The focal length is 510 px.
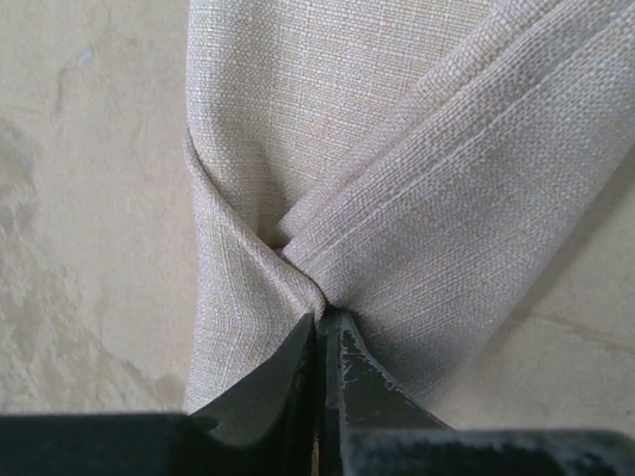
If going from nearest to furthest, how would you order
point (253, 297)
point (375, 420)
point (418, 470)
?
1. point (418, 470)
2. point (375, 420)
3. point (253, 297)

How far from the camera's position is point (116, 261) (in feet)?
0.662

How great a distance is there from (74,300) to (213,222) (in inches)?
3.93

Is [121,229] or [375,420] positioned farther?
[121,229]

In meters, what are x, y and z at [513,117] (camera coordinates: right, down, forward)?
(0.044, -0.027, 0.111)

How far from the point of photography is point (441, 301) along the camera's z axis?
135mm

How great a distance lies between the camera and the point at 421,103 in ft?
0.391

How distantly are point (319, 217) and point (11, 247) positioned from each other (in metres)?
0.163

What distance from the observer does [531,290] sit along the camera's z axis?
12.9 centimetres

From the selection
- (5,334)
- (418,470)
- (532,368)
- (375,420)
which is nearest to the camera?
(418,470)

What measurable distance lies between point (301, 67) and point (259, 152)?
0.028 meters

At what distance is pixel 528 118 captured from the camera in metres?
0.110

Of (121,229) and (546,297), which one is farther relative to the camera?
(121,229)

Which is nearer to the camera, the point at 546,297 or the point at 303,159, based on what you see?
the point at 546,297

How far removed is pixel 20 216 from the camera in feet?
0.729

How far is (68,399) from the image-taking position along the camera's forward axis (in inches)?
9.63

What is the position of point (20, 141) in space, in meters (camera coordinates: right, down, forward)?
(-0.116, -0.038, 0.208)

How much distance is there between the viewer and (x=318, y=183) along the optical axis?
14.6 cm

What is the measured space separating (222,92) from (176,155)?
34 mm

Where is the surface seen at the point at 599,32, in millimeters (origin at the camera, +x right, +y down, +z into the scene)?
(57, -42, 99)

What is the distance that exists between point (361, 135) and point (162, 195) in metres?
0.077

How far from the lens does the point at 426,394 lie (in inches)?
5.85
